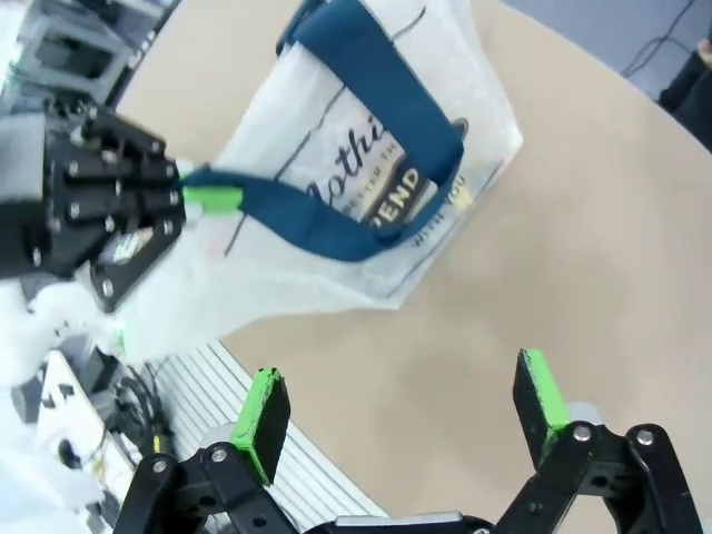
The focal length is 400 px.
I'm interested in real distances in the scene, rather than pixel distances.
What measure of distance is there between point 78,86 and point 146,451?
1.790 meters

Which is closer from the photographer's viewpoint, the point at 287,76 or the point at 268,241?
the point at 287,76

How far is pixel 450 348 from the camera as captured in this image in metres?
0.438

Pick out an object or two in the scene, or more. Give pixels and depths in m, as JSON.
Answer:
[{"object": "bag", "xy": [368, 201], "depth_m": 0.293}]

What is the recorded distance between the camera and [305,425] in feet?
1.619

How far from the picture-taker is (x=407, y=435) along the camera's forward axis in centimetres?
45.1

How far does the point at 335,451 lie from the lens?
1.573 feet

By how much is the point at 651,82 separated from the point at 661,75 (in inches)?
2.85

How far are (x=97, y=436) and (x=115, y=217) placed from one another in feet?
3.146

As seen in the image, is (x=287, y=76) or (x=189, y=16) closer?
(x=287, y=76)

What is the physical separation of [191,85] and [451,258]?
1.649 ft

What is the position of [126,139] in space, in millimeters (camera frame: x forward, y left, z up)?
(191, 132, 75)

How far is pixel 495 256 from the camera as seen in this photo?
1.390 feet

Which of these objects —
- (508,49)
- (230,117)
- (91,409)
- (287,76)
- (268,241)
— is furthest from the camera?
(91,409)

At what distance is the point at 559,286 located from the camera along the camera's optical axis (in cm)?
40.0

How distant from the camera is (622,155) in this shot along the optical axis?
0.366 m

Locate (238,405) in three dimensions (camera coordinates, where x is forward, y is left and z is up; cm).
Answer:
(70.8, 23.0, -24.6)

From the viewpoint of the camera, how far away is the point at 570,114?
1.253 ft
